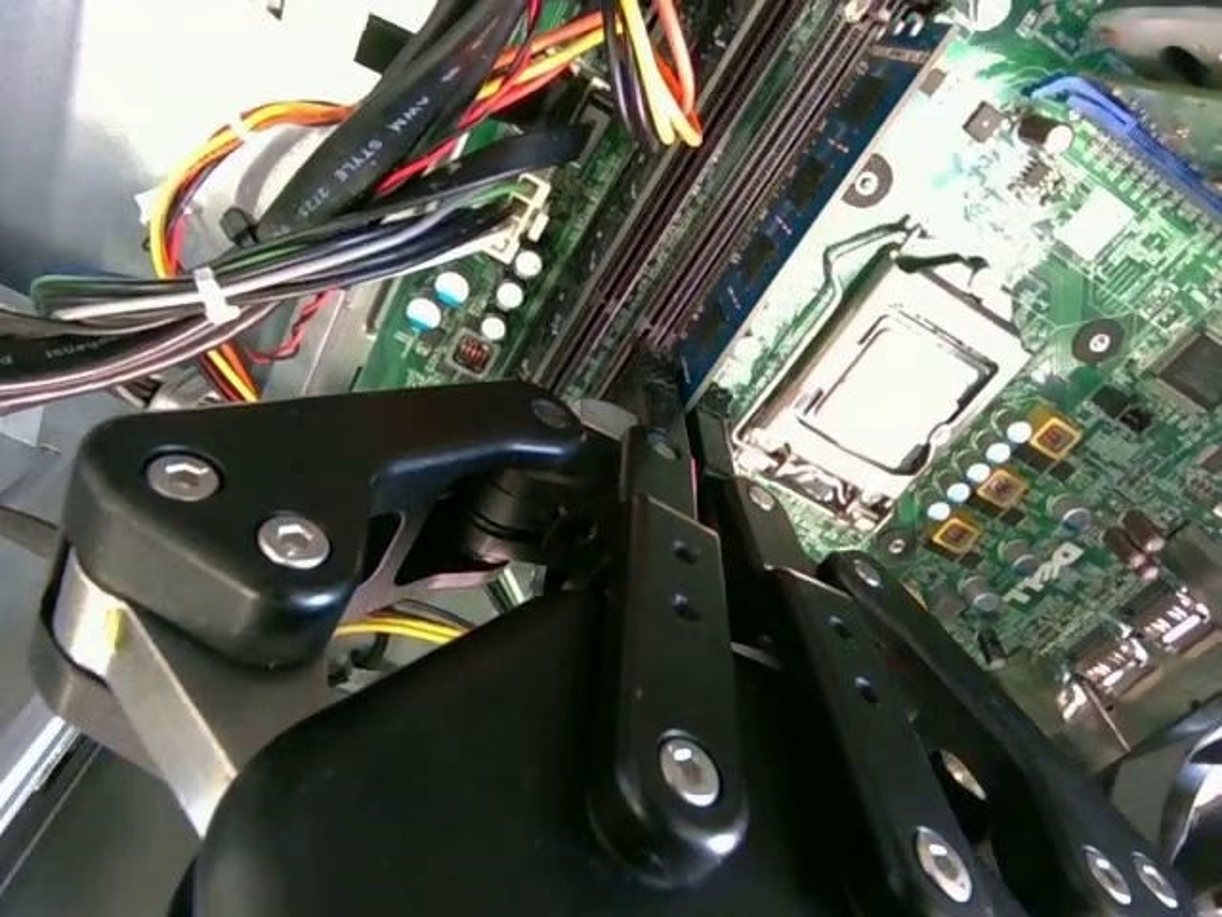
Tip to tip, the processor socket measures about 6.5 centimeters.
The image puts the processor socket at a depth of 18.4 centimeters.
